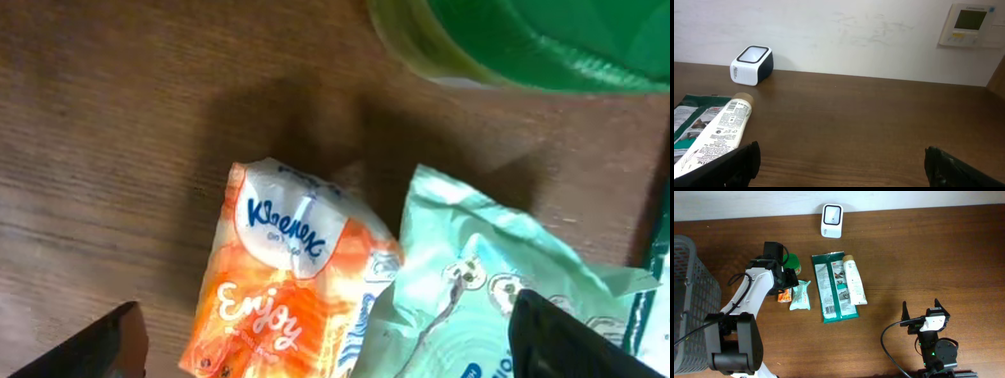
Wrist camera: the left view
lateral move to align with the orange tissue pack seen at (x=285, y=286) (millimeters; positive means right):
-9
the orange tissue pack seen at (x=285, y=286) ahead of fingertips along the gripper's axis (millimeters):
29
